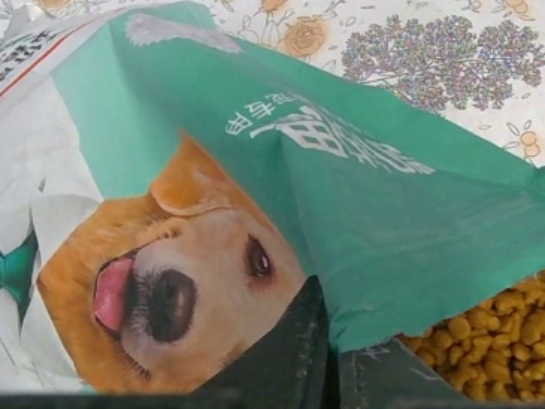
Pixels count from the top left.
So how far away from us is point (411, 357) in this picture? Approximately 9.4 cm
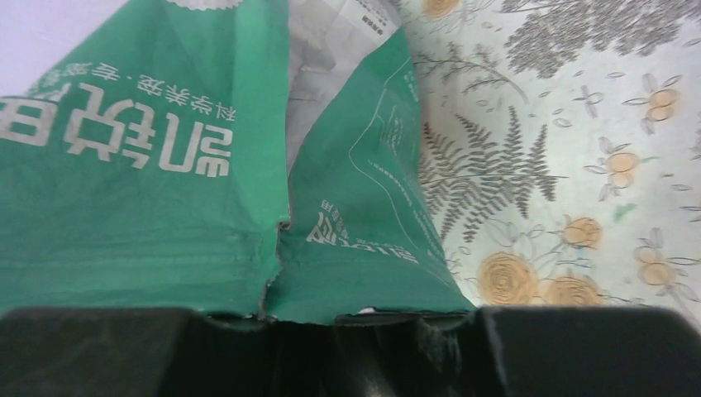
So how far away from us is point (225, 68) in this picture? Approximately 12.4 cm
